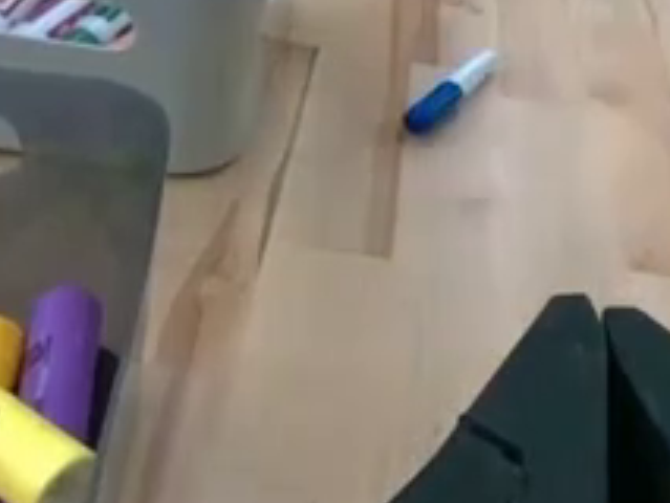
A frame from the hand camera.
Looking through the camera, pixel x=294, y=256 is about 38.5 centimetres away.
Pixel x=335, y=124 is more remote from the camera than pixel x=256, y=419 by 15.1 centimetres.
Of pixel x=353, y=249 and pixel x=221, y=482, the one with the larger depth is pixel x=353, y=249.
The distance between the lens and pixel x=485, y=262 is 39.4 centimetres.
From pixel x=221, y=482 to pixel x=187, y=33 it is 15.1 centimetres.
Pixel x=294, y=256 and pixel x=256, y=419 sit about 8.5 centimetres from each other.
